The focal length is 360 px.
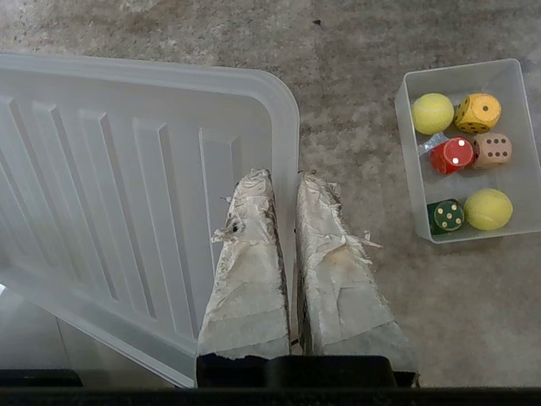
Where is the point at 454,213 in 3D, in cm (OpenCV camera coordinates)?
(28.5, 1.7, 58.0)

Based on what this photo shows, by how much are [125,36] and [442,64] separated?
581 millimetres

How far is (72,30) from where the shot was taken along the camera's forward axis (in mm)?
680

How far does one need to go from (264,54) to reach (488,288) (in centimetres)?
56.0

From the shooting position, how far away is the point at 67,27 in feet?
2.23

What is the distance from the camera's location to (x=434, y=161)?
24.26 inches

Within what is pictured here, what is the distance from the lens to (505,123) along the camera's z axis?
1.946 ft

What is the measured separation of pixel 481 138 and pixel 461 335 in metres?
0.32

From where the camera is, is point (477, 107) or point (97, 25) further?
point (97, 25)

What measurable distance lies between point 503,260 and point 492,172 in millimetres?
150

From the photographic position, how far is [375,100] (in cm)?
65.7

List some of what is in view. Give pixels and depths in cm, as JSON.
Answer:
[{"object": "green die", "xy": [445, 216], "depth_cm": 58.0}, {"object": "yellow die", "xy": [478, 113], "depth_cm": 59.2}, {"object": "ball", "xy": [433, 113], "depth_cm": 58.7}]

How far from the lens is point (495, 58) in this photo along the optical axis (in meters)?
0.66

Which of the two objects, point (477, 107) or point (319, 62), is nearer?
point (477, 107)

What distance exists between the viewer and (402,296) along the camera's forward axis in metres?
0.62

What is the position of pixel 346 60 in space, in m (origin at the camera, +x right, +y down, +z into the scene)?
(0.135, -0.256, 0.665)

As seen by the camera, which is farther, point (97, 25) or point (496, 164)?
point (97, 25)

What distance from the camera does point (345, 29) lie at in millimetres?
671
